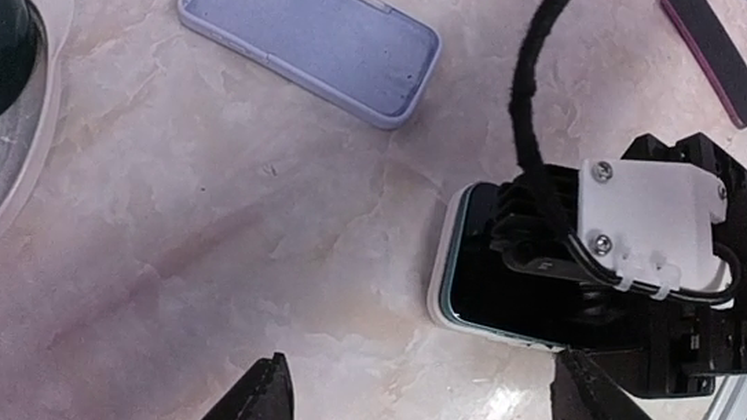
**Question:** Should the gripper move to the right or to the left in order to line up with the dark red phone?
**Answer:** Right.

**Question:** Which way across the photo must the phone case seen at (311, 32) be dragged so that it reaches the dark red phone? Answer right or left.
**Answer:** Right.

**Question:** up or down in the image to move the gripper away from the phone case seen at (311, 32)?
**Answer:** Down.

